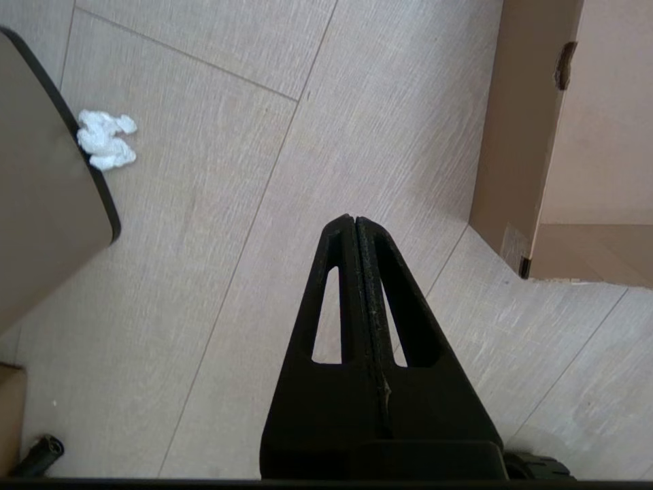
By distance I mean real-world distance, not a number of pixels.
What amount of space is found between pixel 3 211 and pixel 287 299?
272mm

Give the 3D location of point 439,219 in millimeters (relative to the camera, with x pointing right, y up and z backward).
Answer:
(113, 26, -451)

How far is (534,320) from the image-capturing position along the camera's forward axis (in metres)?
0.498

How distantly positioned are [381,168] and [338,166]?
0.136ft

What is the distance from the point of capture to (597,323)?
0.501 m

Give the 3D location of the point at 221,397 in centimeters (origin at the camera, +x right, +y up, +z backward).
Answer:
(-12.8, -18.4, -52.9)

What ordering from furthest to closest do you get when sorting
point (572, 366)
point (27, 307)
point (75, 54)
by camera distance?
point (572, 366)
point (75, 54)
point (27, 307)

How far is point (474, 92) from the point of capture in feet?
1.329

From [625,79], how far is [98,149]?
47.7cm

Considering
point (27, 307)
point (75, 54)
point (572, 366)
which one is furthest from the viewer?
point (572, 366)

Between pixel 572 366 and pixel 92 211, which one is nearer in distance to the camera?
pixel 92 211

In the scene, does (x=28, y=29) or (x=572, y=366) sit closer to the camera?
(x=28, y=29)

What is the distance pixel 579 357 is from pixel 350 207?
0.328 meters

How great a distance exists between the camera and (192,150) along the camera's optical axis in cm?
41.8

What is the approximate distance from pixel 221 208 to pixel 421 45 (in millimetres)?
239

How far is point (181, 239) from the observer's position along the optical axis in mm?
452

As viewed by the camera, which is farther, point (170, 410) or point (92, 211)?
point (170, 410)

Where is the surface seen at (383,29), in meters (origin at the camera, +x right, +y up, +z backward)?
(0.048, 0.185, -0.383)

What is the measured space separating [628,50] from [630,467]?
52.7 centimetres

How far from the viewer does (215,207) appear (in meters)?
0.440

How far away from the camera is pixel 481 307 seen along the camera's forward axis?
0.490 meters

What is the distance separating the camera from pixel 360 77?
1.304 ft

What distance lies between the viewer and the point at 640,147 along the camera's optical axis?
422 mm
